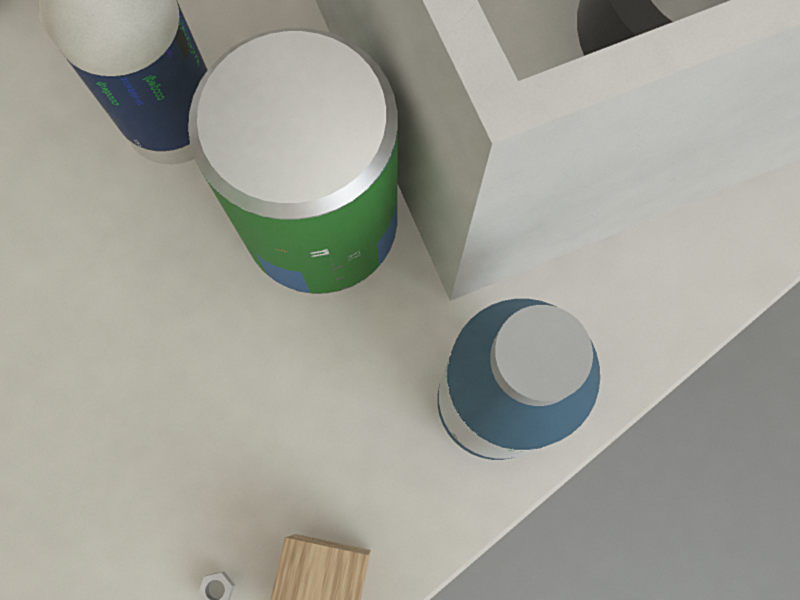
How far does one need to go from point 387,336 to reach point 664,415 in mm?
1032

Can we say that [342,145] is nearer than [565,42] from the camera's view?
Yes

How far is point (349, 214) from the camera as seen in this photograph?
28.2 centimetres

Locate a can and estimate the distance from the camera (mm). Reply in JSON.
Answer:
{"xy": [301, 155], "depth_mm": 271}

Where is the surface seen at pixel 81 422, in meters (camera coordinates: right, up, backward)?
(-0.145, -0.056, -0.357)

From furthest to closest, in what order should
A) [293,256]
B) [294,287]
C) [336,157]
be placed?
[294,287] > [293,256] > [336,157]

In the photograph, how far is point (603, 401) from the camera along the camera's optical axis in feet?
1.183

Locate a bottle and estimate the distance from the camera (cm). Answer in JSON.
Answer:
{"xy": [518, 379], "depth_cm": 23.9}

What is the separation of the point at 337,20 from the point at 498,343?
0.201 meters

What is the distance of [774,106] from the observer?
0.283 meters

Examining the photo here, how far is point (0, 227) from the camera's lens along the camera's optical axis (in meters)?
0.380

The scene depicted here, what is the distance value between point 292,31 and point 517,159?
10.7cm

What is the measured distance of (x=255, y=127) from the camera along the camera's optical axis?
27.3cm

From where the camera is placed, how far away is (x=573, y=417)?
0.874 ft

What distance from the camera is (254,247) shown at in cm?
32.2

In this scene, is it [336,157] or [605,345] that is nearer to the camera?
[336,157]

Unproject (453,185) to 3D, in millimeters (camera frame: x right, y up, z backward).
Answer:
(18, 39, -270)

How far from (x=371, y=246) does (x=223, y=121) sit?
0.284 ft

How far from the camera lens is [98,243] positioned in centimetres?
37.8
